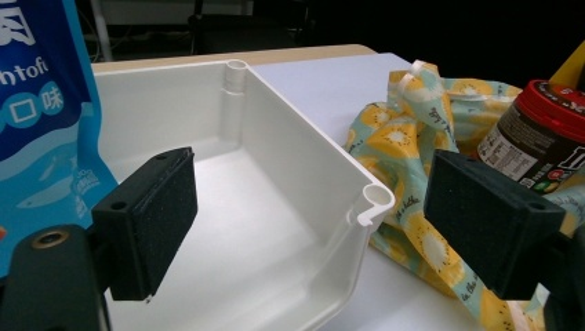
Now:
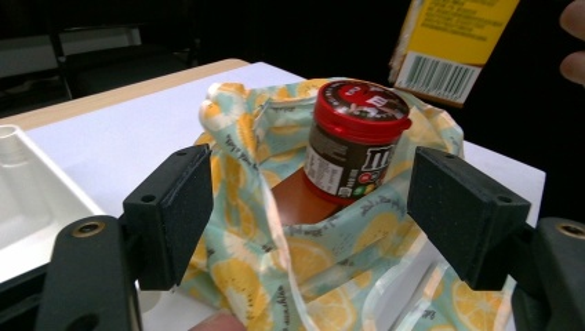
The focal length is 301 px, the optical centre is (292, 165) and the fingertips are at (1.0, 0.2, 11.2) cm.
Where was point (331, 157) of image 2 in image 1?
[528, 148]
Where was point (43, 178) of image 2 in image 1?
[257, 109]
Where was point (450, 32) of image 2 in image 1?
out of view
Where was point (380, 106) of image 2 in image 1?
out of view
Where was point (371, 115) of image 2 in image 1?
out of view
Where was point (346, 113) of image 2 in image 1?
[569, 109]
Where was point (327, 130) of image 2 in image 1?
[537, 121]
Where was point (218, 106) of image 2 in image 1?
[420, 81]
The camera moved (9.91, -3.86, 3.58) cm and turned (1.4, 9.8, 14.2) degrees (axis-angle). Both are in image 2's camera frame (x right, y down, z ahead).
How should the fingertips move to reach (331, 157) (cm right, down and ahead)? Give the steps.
In image 1: (528, 148)
Lens distortion: small
Corrected for the turn = (528, 148) rotated by (-1.4, -9.8, -14.2) degrees = (445, 111)
Disparity in x = 445 - 331 = 114 px
Pixels from centre = 445 - 292 = 153 px
Depth = (focal length * move right - pixels from centre * move ahead) / disparity = (301 * 9.91 - 153 * 3.58) / 114 = (2982.91 - 547.74) / 114 = 2435.17 / 114 = 21.4 cm
Right of the camera = (x - centre x) * depth / focal length = (331 - 292) * 21.4 / 301 = 2.8 cm
Down from the camera = (y - centre y) * depth / focal length = (157 - 165) * 21.4 / 301 = -0.6 cm
From the fingertips = (right, down, depth) - fingertips = (2.8, -0.6, 21.4) - (1.0, 0.2, 11.2) = (1.8, -0.8, 10.2) cm
Is that point where the fingertips would close? no
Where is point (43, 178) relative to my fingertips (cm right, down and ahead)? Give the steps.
In image 1: (257, 109)
Lens distortion: small
Corrected for the turn = (257, 109) rotated by (-1.4, -9.8, -14.2) degrees = (192, 132)
Disparity in x = 192 - 43 = 149 px
Pixels from centre = 192 - 292 = -100 px
Depth = (focal length * move right - pixels from centre * move ahead) / disparity = (301 * 9.91 - (-100) * 3.58) / 149 = (2982.91 - (-358)) / 149 = 3340.91 / 149 = 22.4 cm
Right of the camera ~ -18.8 cm
Down from the camera ~ 1.0 cm
From the fingertips = (right, down, depth) - fingertips = (-18.8, 1.0, 22.4) - (1.0, 0.2, 11.2) = (-19.8, 0.8, 11.2) cm
Is that point where the fingertips would close? no
